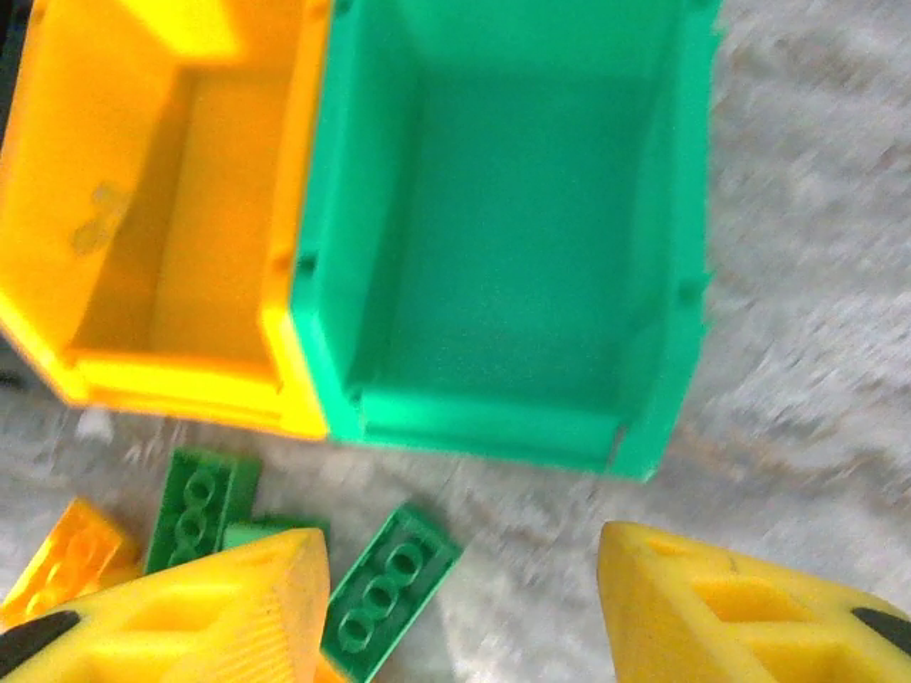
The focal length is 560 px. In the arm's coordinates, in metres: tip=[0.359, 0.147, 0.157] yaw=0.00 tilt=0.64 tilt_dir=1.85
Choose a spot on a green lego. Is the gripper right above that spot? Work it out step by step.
Green lego: pixel (387, 581)
Going straight down, the gripper lands at: (529, 482)
Error right in the picture ≈ -0.054 m
Error up in the picture ≈ -0.035 m
Picture right, in the arm's axes = (cos(yaw), sin(yaw)) = (cos(0.00), sin(0.00)) = (1.000, 0.000)
Picture up, in the arm's axes = (-sin(yaw), cos(yaw)) = (0.000, 1.000)
Move = error right * picture right + error up * picture up = -0.054 * (1.000, 0.000) + (-0.035) * (0.000, 1.000) = (-0.054, -0.035) m
Target = tip + move = (0.359, 0.147) + (-0.054, -0.035) = (0.305, 0.112) m
Distance to move = sqrt((-0.054)^2 + (-0.035)^2) = 0.064 m
Lined up (within 0.02 m)? 0.064 >= 0.02, so no
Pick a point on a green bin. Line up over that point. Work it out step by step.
Green bin: pixel (513, 242)
Going straight down, the gripper lands at: (529, 482)
Error right in the picture ≈ -0.003 m
Error up in the picture ≈ 0.102 m
Picture right, in the arm's axes = (cos(yaw), sin(yaw)) = (cos(0.00), sin(0.00)) = (1.000, 0.000)
Picture up, in the arm's axes = (-sin(yaw), cos(yaw)) = (0.000, 1.000)
Move = error right * picture right + error up * picture up = -0.003 * (1.000, 0.000) + 0.102 * (0.000, 1.000) = (-0.003, 0.102) m
Target = tip + move = (0.359, 0.147) + (-0.003, 0.102) = (0.356, 0.249) m
Distance to move = sqrt((-0.003)^2 + 0.102^2) = 0.102 m
Lined up to begin with (within 0.02 m)? 0.102 >= 0.02, so no
